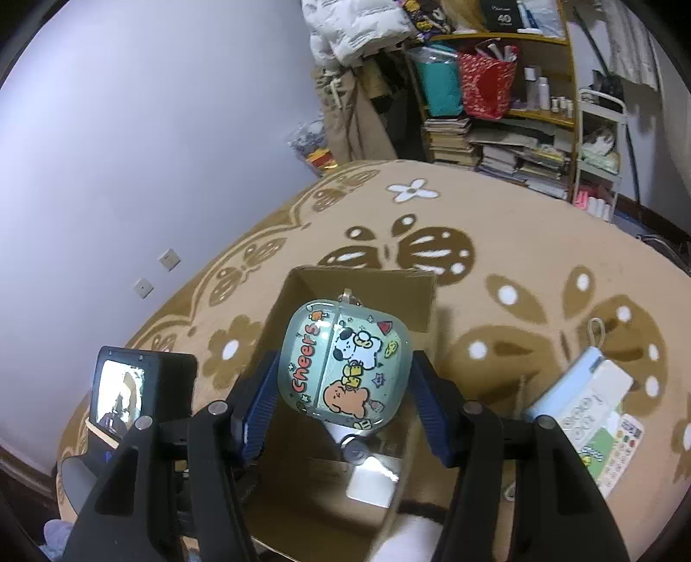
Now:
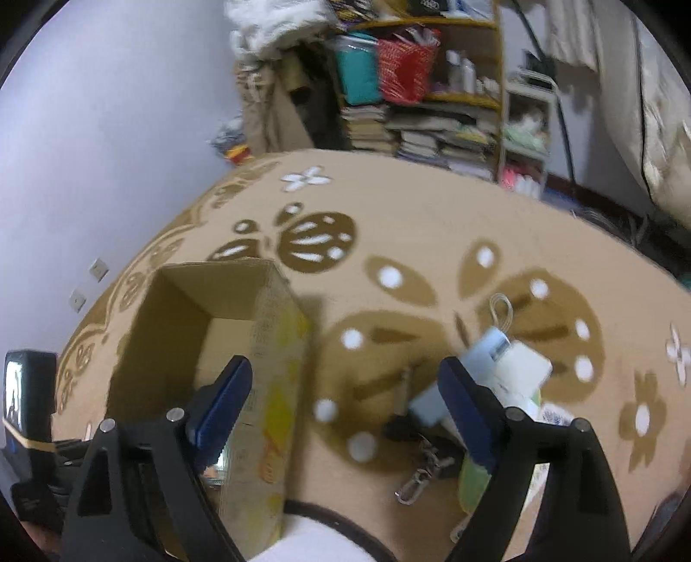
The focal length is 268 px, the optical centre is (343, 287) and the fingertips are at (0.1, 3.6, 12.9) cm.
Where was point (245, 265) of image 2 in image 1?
[402, 275]
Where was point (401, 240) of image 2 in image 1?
[513, 260]
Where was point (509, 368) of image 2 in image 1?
[602, 382]
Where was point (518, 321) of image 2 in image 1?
[608, 342]
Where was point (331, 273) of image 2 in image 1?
[454, 286]
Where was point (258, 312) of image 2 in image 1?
[430, 324]
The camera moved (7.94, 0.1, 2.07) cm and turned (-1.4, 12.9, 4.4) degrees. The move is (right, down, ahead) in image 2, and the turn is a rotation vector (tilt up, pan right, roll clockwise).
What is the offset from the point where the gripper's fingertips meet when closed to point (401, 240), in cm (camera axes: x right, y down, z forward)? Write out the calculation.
In image 1: (513, 260)
Lens distortion: too large to triangulate
Estimated depth ≈ 32.8 cm
Right of the camera ≈ 7.3 cm
Down from the camera ≈ -5.9 cm
Offset = (right, down, depth) - fingertips = (7.3, -5.9, 32.8) - (0.1, 3.6, 12.9) = (7.2, -9.5, 19.9) cm
Is that point where the fingertips would close? no
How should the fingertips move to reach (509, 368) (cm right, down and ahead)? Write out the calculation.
In image 1: (602, 382)
Lens distortion: too large to triangulate
Estimated depth ≈ 19.7 cm
Right of the camera ≈ 14.8 cm
Down from the camera ≈ 7.2 cm
Offset = (right, down, depth) - fingertips = (14.8, 7.2, 19.7) - (0.1, 3.6, 12.9) = (14.7, 3.6, 6.8) cm
Is that point where the fingertips would close? no
